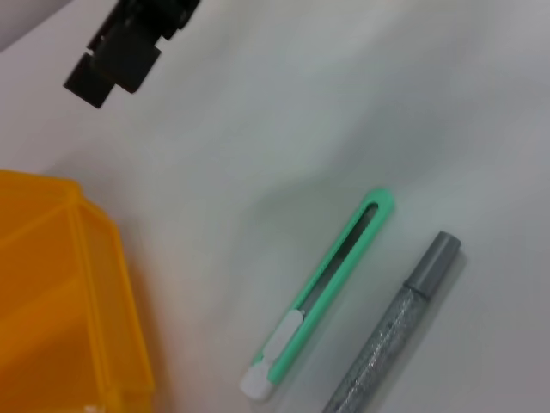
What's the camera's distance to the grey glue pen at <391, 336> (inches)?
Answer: About 9.6 in from the camera.
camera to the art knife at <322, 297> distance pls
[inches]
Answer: I'd say 10.6 in.
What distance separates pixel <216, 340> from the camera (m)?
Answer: Maybe 0.293 m.
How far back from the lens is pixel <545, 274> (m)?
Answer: Its depth is about 0.241 m.
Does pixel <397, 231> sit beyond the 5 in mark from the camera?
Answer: yes
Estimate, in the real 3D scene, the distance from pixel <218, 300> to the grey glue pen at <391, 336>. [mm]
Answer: That's roughly 105 mm.
